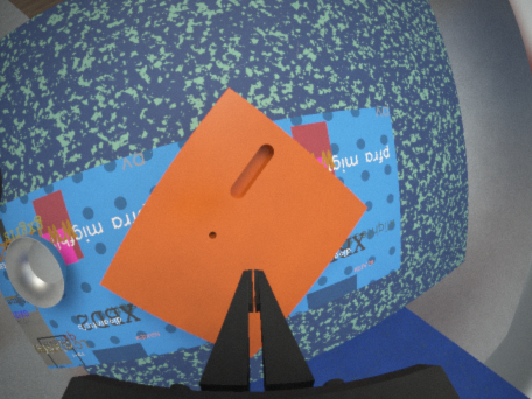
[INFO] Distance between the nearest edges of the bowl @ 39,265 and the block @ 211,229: 4.8 cm
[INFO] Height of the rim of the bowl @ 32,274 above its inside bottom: 3.0 cm
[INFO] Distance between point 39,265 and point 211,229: 21.9 cm
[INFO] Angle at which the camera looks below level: 71°
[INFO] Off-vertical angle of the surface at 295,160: 90°
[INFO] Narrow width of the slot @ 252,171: 1.4 cm
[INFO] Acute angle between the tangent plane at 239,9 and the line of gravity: 90°
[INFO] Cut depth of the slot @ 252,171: 1.5 cm
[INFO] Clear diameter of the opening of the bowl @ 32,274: 8.0 cm
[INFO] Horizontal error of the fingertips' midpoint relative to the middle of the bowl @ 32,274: 21.7 cm
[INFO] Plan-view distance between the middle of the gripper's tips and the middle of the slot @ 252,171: 4.8 cm
